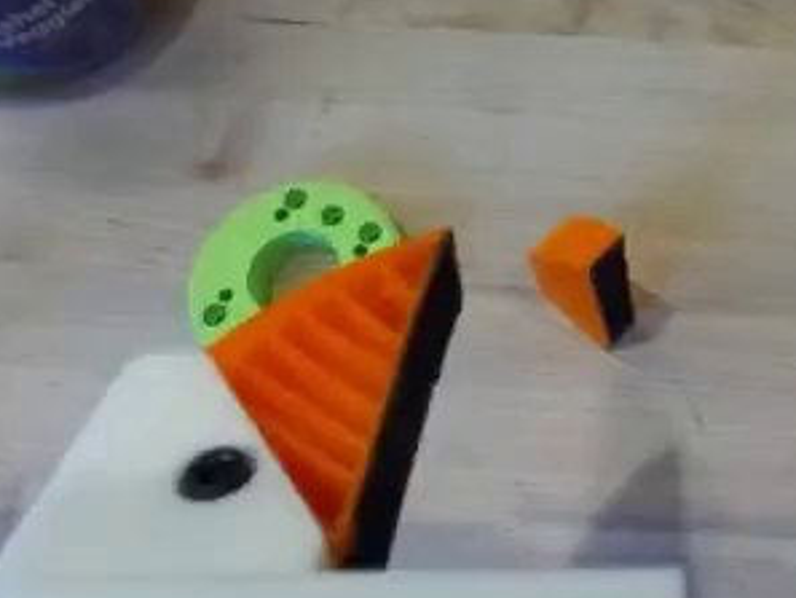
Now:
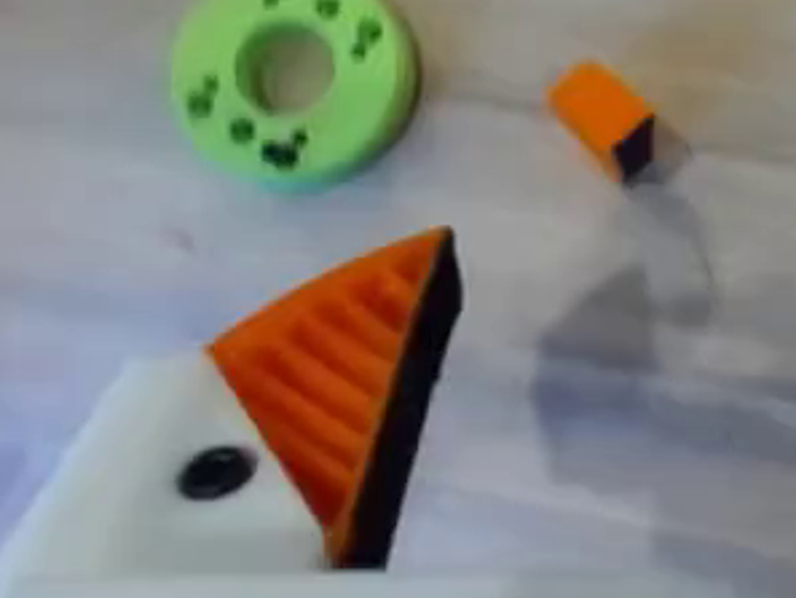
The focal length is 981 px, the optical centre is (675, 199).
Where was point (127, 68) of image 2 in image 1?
[148, 295]
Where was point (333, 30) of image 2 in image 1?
[338, 236]
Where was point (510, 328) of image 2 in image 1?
[512, 496]
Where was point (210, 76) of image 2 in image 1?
[225, 289]
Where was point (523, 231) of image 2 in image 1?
[519, 400]
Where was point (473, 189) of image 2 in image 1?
[469, 366]
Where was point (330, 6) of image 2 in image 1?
[335, 215]
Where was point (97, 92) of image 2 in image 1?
[119, 319]
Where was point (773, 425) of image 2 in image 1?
[782, 564]
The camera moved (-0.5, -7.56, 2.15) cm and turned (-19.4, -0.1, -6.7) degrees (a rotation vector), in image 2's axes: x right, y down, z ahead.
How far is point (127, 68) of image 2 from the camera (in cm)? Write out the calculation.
Match in image 1: (148, 295)
Lens distortion: small
Corrected for the turn = (148, 295) rotated by (19.4, 0.1, 6.7) degrees = (143, -107)
Parallax in y = -107 − 68 = -175 px
Pixels from centre = -107 − 199 = -306 px
Depth = (focal length × move down − pixels from centre × move ahead) / parallax = (981 × (-7.56) − (-306) × 2.15) / (-175) = (-7416.36 − (-657.9)) / (-175) = -6758.46 / (-175) = 38.6 cm
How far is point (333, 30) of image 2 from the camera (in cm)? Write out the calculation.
Match in image 1: (338, 236)
Lens distortion: small
Corrected for the turn = (338, 236) rotated by (19.4, 0.1, 6.7) degrees = (340, -147)
Parallax in y = -147 − 30 = -177 px
Pixels from centre = -147 − 199 = -346 px
Depth = (focal length × move down − pixels from centre × move ahead) / parallax = (981 × (-7.56) − (-346) × 2.15) / (-177) = (-7416.36 − (-743.9)) / (-177) = -6672.46 / (-177) = 37.7 cm
